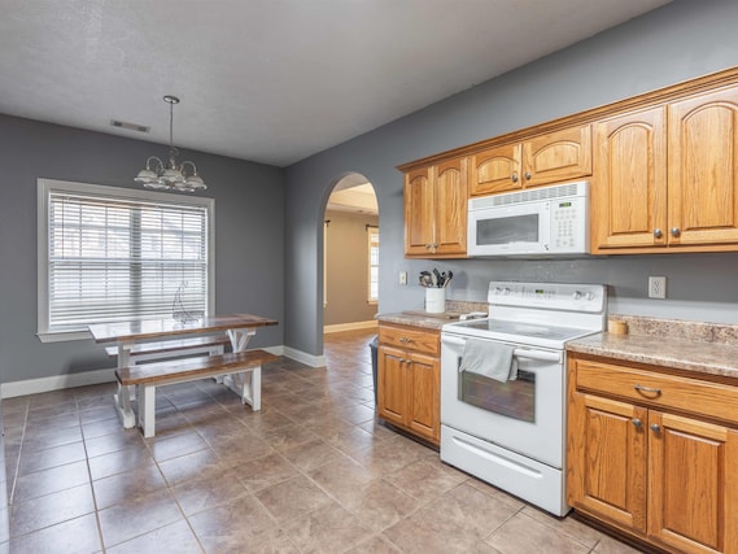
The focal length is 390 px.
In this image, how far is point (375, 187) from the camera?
13.4ft

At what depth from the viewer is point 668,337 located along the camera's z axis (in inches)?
84.4

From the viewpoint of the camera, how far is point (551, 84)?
2.68 meters

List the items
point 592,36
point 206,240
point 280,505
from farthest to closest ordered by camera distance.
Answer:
point 206,240 → point 592,36 → point 280,505

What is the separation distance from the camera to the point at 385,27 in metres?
2.42

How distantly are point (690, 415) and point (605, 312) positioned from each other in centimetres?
84

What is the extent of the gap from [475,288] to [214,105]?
2.79 meters

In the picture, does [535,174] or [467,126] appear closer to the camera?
[535,174]

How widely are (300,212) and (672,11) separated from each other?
4124 mm

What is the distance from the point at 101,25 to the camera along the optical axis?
2335mm

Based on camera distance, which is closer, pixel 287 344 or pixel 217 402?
pixel 217 402

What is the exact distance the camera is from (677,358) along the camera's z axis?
1.66 m

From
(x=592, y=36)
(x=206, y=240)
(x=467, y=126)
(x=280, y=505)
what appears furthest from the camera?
(x=206, y=240)

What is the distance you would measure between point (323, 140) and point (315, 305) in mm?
1998

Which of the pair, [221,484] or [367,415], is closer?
[221,484]

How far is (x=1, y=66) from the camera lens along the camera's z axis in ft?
9.20

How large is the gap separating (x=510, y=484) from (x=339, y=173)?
3.58m

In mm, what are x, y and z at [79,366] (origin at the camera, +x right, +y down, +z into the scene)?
(-3101, 958, 4152)

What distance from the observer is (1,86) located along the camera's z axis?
3.11 metres

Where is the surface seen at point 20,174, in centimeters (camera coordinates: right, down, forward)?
(-342, -100, 378)

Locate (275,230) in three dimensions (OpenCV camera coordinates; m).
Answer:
(-1.34, -0.67, 5.60)

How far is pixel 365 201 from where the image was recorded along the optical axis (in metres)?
7.37

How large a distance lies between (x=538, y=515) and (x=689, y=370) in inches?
40.9
